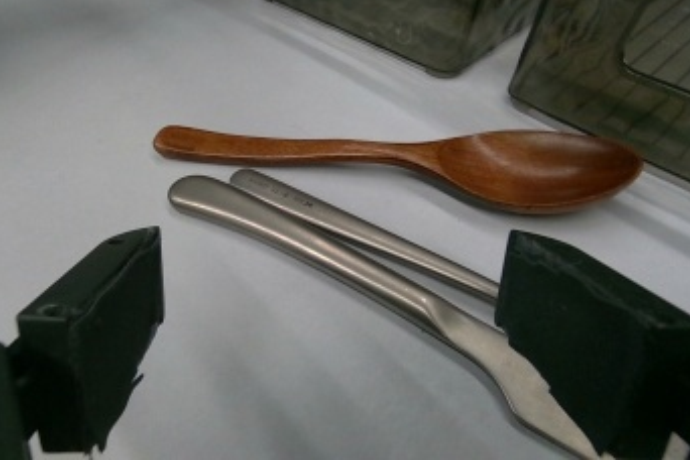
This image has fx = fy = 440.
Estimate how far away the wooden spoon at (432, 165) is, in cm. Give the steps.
True span ~ 17.9 cm
Edges: (153, 147), (632, 179)
Apparent span = sqrt((632 - 153)**2 + (179 - 147)**2) = 480 px
Distance from the camera = focal length * true span / apparent span = 440 * 17.9 / 480 = 16.4 cm
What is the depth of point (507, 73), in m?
0.213
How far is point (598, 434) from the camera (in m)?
0.068
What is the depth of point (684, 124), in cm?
14.9
